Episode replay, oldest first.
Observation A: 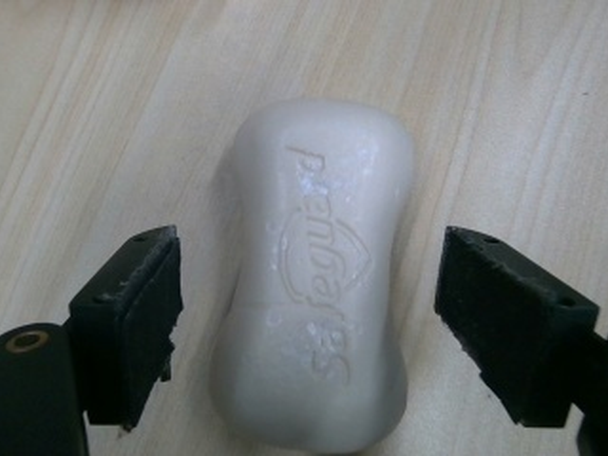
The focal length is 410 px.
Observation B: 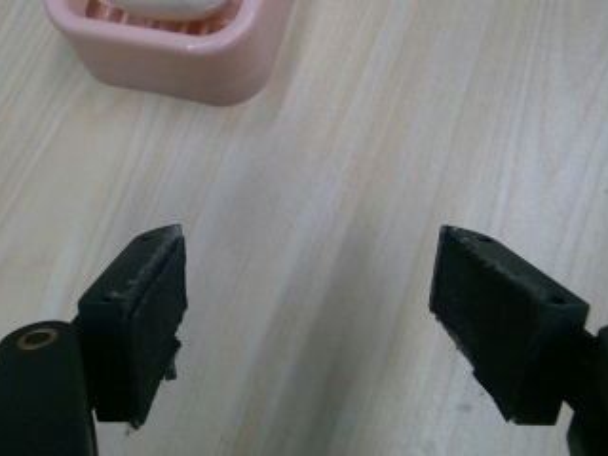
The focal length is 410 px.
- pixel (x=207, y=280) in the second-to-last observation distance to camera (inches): 5.2
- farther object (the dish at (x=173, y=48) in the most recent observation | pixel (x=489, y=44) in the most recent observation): pixel (x=489, y=44) in the most recent observation
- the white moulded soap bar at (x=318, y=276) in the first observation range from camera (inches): 3.9
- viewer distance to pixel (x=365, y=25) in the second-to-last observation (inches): 5.8
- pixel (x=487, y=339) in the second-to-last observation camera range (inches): 3.3
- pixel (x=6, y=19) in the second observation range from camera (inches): 7.3
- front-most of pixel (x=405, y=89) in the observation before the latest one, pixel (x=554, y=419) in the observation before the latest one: pixel (x=554, y=419) in the observation before the latest one
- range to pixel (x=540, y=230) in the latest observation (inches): 6.1
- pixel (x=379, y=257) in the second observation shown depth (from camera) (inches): 6.1
